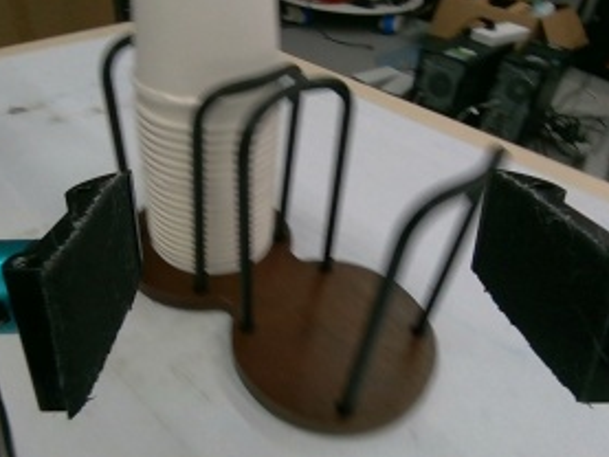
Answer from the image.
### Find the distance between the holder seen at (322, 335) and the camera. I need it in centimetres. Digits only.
24.5

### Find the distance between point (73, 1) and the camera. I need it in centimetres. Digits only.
167.2

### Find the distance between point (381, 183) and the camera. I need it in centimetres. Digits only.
38.6

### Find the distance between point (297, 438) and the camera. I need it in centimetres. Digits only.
21.3

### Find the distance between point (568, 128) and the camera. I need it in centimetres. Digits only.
186.6

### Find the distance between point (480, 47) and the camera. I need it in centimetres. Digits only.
165.7

